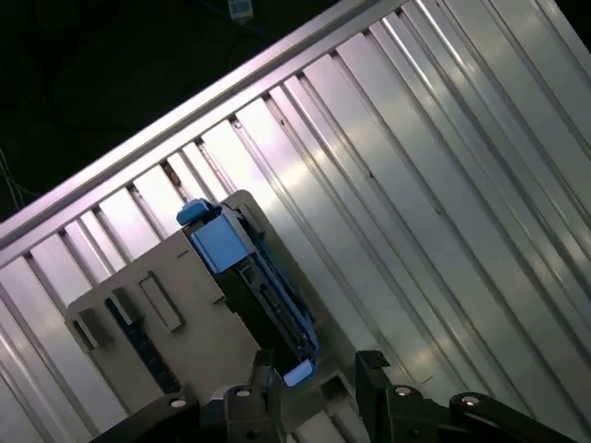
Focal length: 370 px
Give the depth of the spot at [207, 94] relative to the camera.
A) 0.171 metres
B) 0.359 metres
B
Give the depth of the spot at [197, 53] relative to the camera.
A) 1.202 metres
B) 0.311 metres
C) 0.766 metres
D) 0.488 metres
A
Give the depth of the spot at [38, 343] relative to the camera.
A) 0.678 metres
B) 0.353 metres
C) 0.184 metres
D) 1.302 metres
B
